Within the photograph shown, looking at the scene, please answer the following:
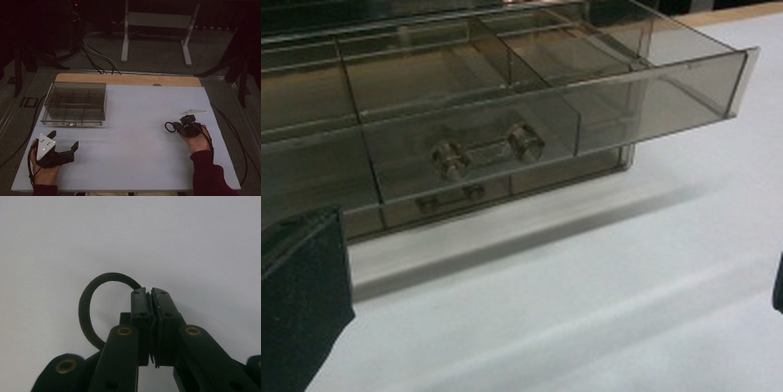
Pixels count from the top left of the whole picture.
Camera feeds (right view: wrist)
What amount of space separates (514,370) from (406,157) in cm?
9.5

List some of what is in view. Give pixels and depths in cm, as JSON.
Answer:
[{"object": "small handle", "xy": [485, 152], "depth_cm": 14.5}]

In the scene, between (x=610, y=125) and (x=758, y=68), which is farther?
(x=758, y=68)

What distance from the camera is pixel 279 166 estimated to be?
0.124m

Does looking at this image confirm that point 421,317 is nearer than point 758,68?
Yes

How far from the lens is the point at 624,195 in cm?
26.0

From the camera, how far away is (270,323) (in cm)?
6.3

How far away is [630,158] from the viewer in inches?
11.07

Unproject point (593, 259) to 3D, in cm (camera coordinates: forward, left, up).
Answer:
(21.9, -3.6, -3.2)

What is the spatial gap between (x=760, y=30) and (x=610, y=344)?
0.475 m

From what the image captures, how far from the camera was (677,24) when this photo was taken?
0.201 m

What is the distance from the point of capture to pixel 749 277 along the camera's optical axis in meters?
0.207

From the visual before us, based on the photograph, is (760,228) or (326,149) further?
(760,228)

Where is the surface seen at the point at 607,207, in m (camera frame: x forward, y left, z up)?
(0.252, -0.050, -0.007)

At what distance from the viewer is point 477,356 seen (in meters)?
0.177

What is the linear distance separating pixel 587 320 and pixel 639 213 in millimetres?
82

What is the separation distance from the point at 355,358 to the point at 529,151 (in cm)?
11.4

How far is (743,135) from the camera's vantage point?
1.031ft
